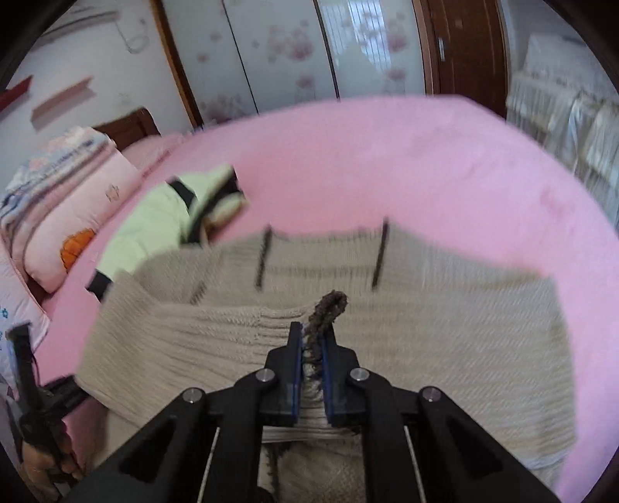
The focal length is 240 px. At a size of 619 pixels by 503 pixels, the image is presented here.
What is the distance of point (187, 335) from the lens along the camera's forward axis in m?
0.216

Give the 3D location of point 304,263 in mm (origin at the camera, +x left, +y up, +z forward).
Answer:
(7, 3, 268)

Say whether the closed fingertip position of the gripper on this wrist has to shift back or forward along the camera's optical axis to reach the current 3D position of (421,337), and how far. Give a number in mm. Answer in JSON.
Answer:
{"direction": "forward", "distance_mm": 51}

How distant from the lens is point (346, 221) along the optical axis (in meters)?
0.312

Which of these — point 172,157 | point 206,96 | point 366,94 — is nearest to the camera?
point 172,157

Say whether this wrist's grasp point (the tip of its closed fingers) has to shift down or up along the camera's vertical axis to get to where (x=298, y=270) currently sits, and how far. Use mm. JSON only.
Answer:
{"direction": "up", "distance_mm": 32}

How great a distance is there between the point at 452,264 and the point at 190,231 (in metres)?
0.337

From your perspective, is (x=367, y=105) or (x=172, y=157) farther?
(x=172, y=157)

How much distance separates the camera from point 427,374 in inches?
6.24

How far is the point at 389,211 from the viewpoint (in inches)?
12.10

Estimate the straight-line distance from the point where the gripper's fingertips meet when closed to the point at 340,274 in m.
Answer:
0.124

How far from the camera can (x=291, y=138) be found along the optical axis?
655 millimetres

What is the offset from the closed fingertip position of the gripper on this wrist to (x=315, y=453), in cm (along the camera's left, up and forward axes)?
(-0.2, -10.3, 0.7)

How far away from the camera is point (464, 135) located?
18.59 inches

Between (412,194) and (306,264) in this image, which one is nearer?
(306,264)

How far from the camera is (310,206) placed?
0.357 meters

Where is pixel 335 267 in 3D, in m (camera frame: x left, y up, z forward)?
(-0.026, -0.001, 0.253)

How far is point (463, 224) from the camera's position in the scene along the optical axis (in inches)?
10.28

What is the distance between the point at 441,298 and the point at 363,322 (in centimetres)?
7.8

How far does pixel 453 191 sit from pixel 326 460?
1.259 ft

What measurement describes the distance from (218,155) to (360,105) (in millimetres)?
644

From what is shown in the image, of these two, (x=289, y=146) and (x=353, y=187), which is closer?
(x=353, y=187)

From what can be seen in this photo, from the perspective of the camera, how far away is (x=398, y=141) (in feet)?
1.608

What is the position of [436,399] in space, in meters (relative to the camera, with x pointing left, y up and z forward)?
(-0.041, -0.043, 0.060)

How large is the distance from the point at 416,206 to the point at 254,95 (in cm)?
198.2

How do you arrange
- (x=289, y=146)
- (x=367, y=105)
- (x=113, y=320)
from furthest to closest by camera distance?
1. (x=367, y=105)
2. (x=289, y=146)
3. (x=113, y=320)

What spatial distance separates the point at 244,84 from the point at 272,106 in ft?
1.084
